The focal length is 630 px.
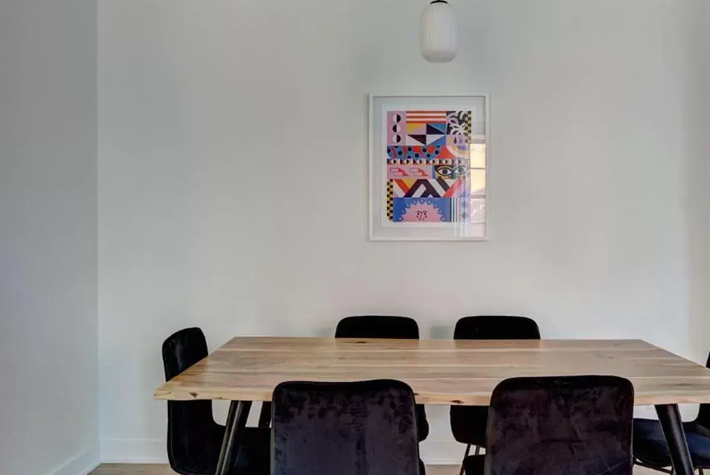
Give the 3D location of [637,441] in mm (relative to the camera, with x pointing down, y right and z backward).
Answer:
(796, 1102, -2349)

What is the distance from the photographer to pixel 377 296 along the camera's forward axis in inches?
141

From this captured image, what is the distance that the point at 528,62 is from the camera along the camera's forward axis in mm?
3583

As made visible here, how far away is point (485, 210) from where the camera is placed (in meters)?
3.55

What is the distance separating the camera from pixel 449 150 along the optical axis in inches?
141

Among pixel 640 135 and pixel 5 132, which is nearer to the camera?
pixel 5 132

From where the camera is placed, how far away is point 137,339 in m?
3.68

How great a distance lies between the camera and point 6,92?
9.49 ft

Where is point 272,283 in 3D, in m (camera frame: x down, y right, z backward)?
(0.27, -0.46, -3.63)

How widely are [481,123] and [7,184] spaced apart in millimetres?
2367

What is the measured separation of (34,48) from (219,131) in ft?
3.15

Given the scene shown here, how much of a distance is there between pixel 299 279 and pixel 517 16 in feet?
6.33

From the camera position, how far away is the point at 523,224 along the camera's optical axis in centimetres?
354

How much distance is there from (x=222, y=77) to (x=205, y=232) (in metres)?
0.88

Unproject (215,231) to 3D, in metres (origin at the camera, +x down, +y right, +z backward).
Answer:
(-0.03, -0.79, -3.67)

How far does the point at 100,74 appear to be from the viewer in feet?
12.4

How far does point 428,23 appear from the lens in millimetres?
2606

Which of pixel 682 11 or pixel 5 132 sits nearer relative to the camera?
pixel 5 132

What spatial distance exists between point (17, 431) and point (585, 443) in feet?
8.12

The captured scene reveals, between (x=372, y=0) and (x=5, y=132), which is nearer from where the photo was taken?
(x=5, y=132)

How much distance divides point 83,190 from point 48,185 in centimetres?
34
